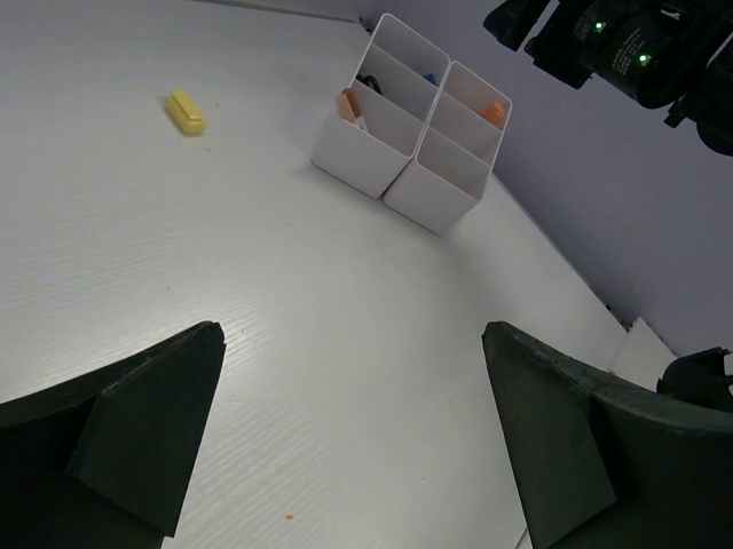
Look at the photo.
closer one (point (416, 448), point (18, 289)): Point (18, 289)
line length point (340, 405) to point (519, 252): 0.396 m
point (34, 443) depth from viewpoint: 0.068 m
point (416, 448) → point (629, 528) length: 0.308 m
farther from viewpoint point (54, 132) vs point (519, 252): Point (519, 252)
